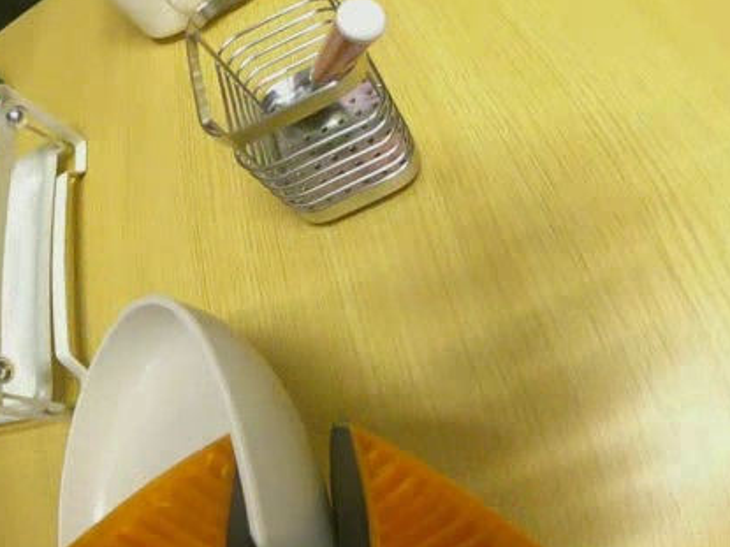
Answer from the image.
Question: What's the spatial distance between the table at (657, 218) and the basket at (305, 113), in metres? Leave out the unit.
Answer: 0.17

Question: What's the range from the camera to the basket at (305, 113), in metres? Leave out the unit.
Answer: 0.22

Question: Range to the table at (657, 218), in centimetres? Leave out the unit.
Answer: 24

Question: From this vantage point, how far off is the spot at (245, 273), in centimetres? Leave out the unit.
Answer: 32

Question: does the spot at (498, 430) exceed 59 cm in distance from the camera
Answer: no

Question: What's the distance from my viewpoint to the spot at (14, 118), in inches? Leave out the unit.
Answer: 13

